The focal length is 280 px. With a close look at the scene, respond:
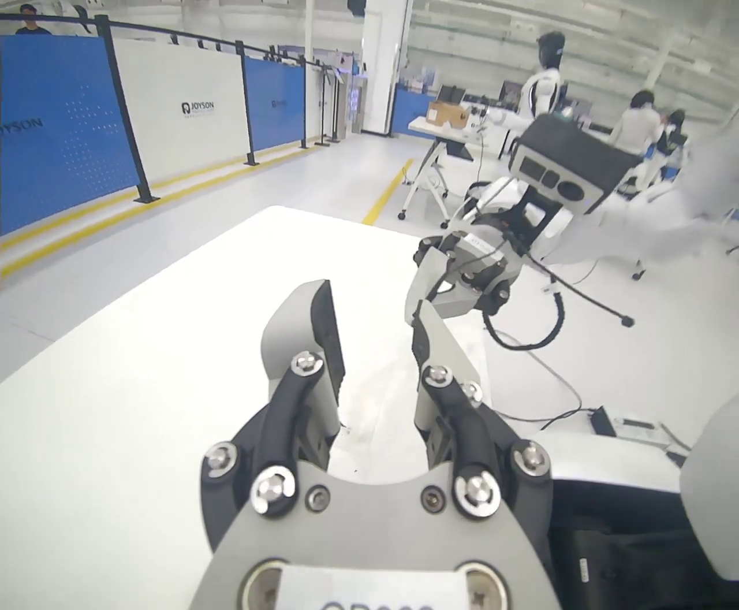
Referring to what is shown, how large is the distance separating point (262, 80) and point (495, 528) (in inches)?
161.00

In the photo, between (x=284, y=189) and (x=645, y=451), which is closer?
(x=645, y=451)

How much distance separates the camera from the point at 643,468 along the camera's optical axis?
1.871ft

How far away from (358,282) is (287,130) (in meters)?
4.092

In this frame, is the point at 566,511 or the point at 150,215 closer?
the point at 566,511

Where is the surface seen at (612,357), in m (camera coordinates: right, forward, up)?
(1.278, 1.436, -0.287)

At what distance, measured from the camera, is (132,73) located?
171.7 centimetres

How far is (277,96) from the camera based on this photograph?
3.296 metres

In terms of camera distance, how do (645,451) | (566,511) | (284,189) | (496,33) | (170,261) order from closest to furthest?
(566,511), (645,451), (170,261), (284,189), (496,33)

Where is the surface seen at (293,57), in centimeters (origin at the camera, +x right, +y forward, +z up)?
(-107.3, 338.9, 318.9)

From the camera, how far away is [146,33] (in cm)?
180.0

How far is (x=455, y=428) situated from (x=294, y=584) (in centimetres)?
4.9

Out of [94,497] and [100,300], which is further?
[100,300]

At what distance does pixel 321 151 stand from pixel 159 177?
2.608 m

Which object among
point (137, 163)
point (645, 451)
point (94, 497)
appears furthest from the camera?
point (137, 163)

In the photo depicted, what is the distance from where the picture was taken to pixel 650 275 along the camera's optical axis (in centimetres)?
224.4

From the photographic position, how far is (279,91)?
329.3 cm

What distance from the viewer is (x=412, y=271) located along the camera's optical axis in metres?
0.626

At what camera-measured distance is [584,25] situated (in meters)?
3.567

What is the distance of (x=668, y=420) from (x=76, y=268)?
10.203ft

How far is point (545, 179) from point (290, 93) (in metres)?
4.432

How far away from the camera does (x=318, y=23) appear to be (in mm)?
4145

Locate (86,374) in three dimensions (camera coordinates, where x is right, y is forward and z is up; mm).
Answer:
(-356, 316, -85)
